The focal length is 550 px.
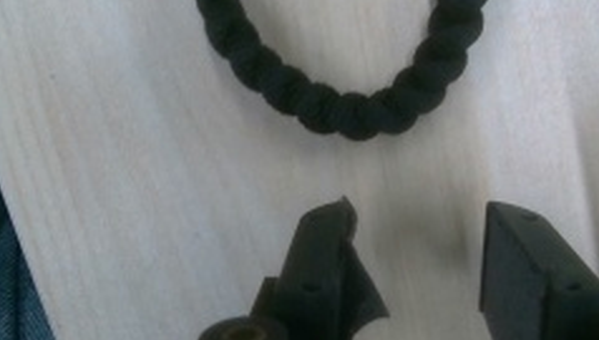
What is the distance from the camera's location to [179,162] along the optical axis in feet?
0.411

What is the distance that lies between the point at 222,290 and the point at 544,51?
0.288 ft

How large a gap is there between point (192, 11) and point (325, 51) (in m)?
0.029

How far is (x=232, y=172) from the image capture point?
0.124 meters

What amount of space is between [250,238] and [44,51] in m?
0.059

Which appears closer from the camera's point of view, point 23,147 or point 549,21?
point 549,21

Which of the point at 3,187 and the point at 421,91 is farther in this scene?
the point at 3,187

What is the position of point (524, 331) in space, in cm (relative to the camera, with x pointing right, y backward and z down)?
(3.2, -7.3, 2.3)

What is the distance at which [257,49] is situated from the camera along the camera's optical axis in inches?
4.50

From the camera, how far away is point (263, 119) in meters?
0.121

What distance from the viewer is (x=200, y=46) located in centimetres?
12.1

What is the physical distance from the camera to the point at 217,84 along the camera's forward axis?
0.122 meters

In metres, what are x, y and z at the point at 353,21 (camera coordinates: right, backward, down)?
(0.012, -0.115, -0.031)

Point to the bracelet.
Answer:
(341,46)

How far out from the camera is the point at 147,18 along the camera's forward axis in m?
0.122

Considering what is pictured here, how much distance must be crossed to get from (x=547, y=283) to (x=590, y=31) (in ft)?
0.212

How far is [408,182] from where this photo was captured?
11.8 cm
